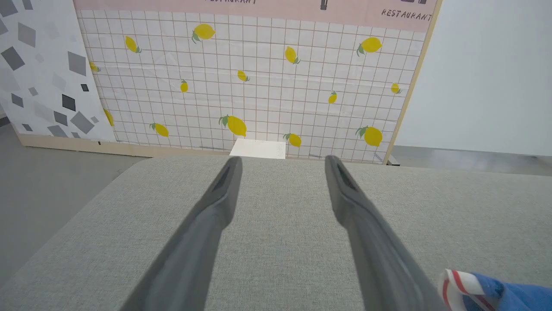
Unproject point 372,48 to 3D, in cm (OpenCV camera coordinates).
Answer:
(35.0, -35.6, 74.2)

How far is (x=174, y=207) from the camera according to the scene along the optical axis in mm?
293

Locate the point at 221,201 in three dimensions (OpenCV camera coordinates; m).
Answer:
(-0.021, 0.021, 0.082)

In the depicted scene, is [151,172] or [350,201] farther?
[151,172]

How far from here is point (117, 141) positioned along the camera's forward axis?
98.8 cm

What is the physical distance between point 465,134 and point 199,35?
4.448ft

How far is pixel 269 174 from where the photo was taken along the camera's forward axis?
1.221ft

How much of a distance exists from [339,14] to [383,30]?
0.164m

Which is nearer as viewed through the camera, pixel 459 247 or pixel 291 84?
pixel 459 247

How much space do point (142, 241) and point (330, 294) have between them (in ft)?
0.714

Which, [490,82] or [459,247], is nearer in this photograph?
[459,247]

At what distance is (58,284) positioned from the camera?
196 millimetres

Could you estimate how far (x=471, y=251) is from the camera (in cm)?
24.1

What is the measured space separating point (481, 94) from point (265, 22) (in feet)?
3.535

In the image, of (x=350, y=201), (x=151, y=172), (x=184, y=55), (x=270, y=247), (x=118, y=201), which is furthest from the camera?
(x=184, y=55)

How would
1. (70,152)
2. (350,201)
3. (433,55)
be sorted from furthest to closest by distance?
(70,152)
(433,55)
(350,201)

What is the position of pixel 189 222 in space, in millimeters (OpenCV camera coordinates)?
(-29, 26, 71)

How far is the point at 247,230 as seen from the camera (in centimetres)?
25.9

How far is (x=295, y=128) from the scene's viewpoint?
905 millimetres

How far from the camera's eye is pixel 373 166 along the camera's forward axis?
0.427 meters

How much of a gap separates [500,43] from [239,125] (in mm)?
1199

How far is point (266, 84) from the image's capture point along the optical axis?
2.688ft

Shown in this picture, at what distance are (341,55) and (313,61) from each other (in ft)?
0.335
